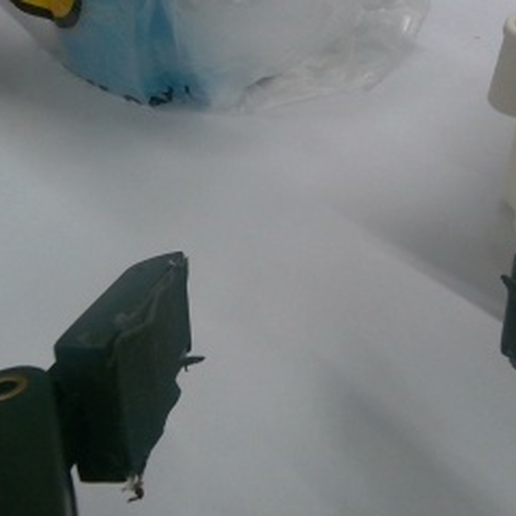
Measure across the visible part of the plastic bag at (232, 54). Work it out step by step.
Real span: about 21.2 cm
Edges: (54, 54), (403, 54)
Span in the image = 403 - 54 = 349 px
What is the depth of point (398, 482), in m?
0.132
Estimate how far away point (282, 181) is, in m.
0.215
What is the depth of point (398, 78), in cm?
26.7
